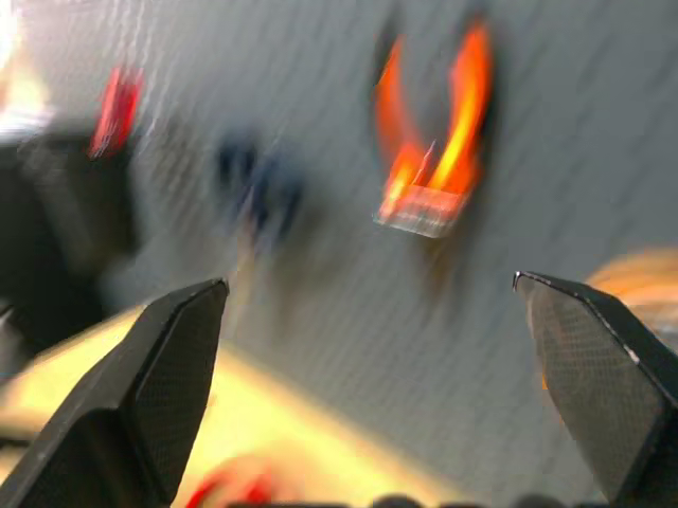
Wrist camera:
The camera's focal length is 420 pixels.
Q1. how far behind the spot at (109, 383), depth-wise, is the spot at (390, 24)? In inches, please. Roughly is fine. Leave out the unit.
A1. 6

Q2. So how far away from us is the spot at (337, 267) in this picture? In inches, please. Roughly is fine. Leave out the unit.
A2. 12

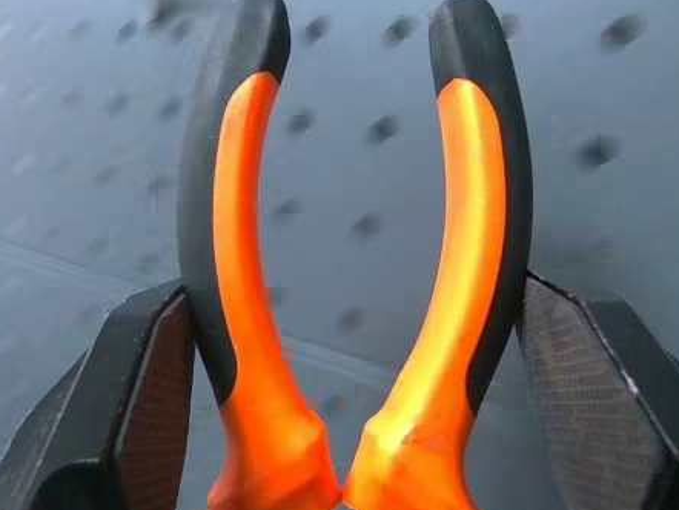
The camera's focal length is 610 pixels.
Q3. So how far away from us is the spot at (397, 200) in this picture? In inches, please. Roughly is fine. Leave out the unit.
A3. 6

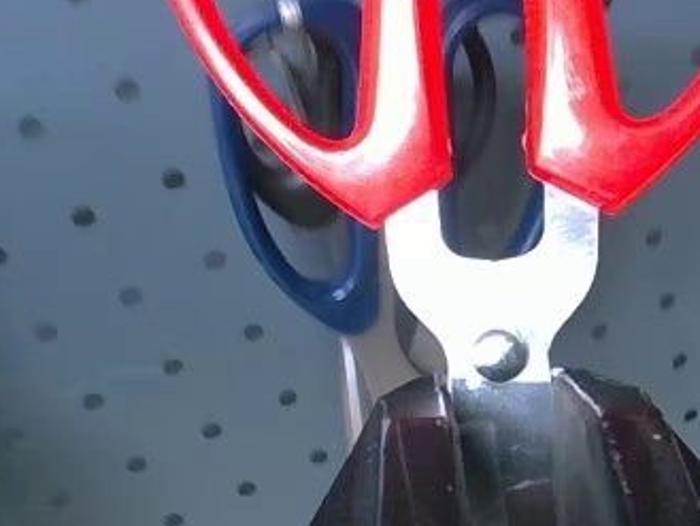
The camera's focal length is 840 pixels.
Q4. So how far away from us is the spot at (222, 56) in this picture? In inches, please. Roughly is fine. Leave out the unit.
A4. 4

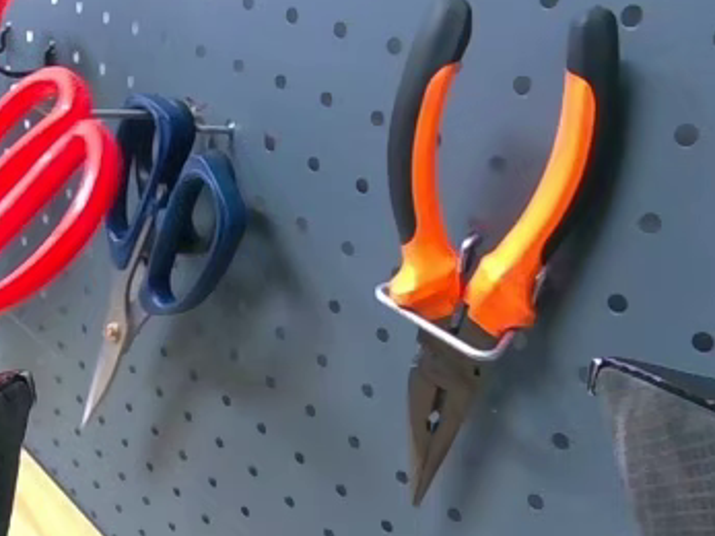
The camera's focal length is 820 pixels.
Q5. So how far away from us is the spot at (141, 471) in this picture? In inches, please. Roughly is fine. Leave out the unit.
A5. 17

